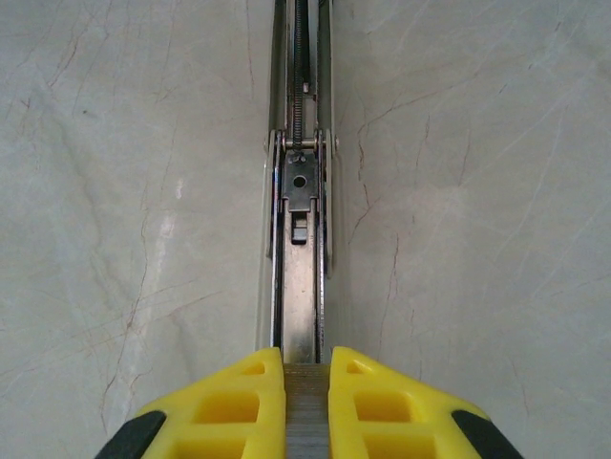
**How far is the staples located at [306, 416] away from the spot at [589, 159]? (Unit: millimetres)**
142

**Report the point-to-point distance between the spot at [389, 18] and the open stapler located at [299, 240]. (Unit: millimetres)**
118

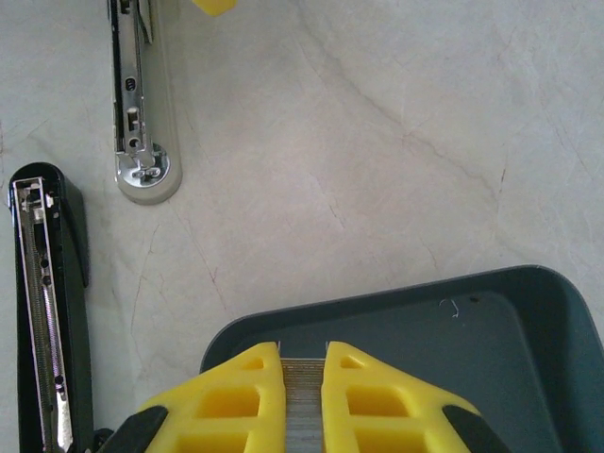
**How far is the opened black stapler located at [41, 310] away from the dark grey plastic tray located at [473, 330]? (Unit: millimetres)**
224

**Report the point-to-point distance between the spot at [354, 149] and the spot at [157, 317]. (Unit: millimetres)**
153

